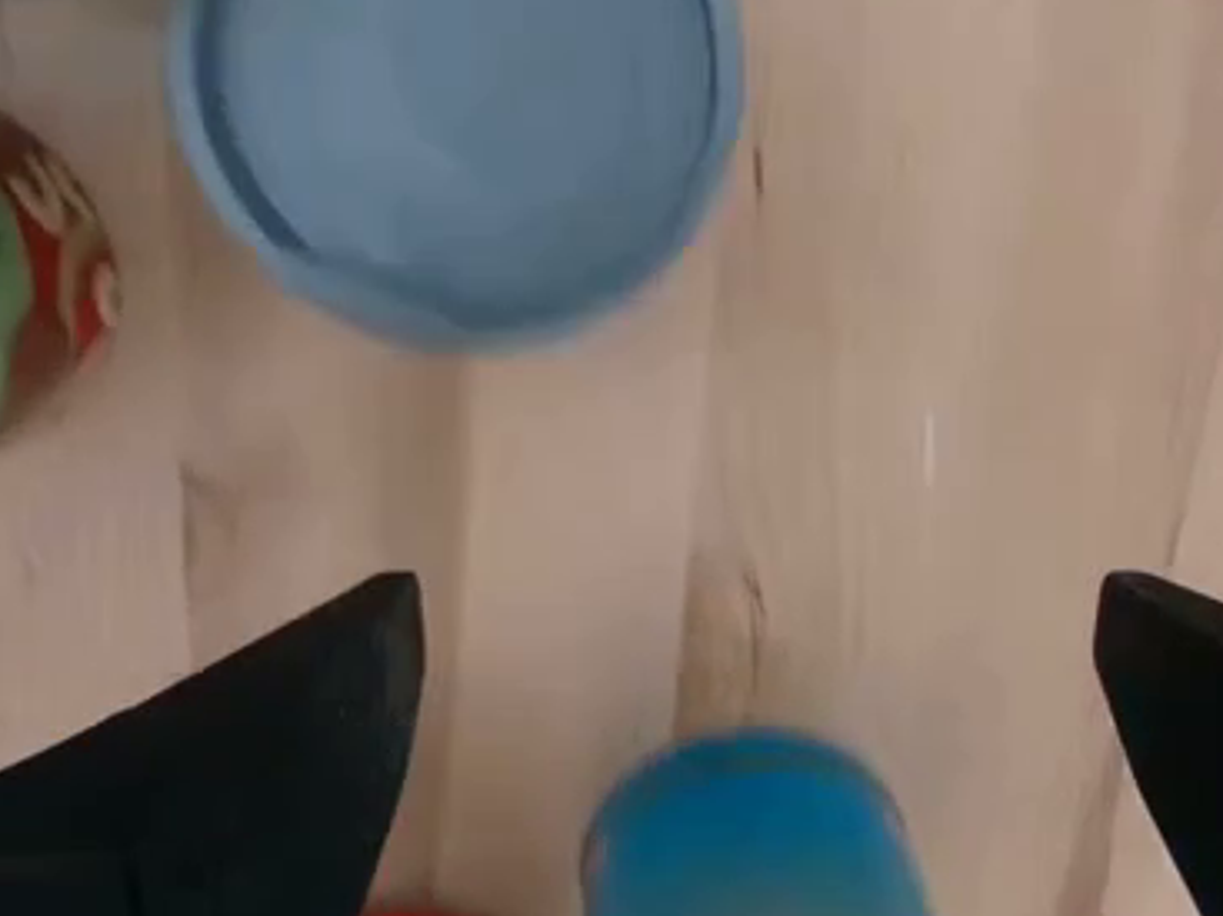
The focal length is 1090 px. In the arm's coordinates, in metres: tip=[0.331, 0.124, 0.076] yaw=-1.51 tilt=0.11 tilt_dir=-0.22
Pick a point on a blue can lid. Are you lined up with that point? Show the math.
Blue can lid: at (458, 81)
Where the gripper would land: (720, 412)
Gap right in the picture ≈ -0.035 m
Gap up in the picture ≈ 0.052 m
Picture right, in the arm's axes = (cos(yaw), sin(yaw)) = (cos(-1.51), sin(-1.51)) = (0.061, -0.998)
Picture up, in the arm's axes = (-sin(yaw), cos(yaw)) = (0.998, 0.061)
Move = gap right · picture right + gap up · picture up = -0.035 · (0.061, -0.998) + 0.052 · (0.998, 0.061) = (0.050, 0.038) m
New position = tip + move = (0.331, 0.124) + (0.050, 0.038) = (0.381, 0.162) m
Distance to move = √(0.050² + 0.038²) = 0.063 m
Lined up (within 0.02 m)? 0.063 ≥ 0.02, so no
